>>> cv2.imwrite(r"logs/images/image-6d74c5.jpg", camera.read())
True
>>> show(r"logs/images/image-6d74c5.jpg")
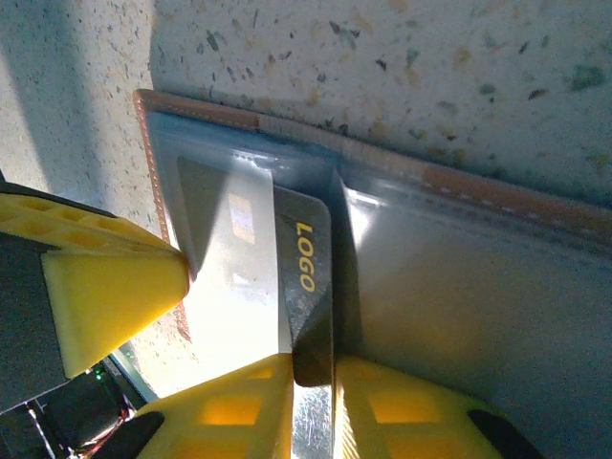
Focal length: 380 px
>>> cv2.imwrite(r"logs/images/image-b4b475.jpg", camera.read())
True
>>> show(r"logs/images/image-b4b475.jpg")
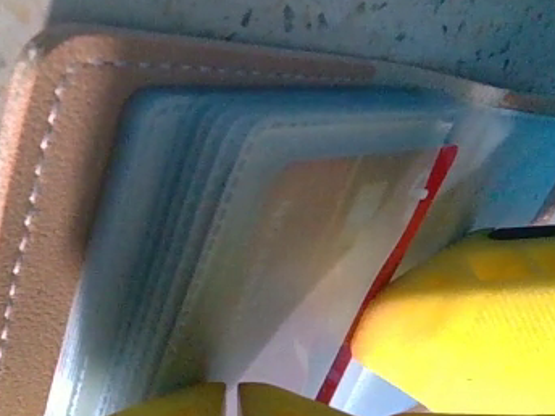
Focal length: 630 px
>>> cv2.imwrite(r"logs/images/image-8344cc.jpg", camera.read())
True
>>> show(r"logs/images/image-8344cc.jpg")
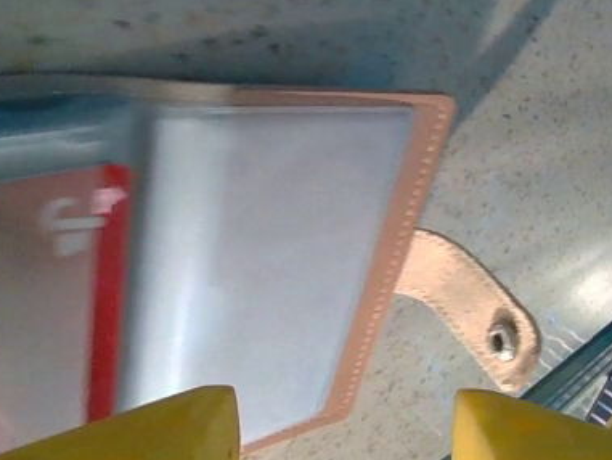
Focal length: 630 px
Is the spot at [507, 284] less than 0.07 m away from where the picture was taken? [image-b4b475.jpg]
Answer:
No
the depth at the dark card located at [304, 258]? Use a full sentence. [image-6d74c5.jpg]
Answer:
Along the camera's viewing axis, the dark card located at [304, 258] is 0.086 m out.
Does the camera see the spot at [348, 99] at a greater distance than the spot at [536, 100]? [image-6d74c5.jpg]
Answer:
Yes
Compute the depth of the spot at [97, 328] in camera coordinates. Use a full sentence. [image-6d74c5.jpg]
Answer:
Judging by eye, the spot at [97, 328] is 0.099 m from the camera.
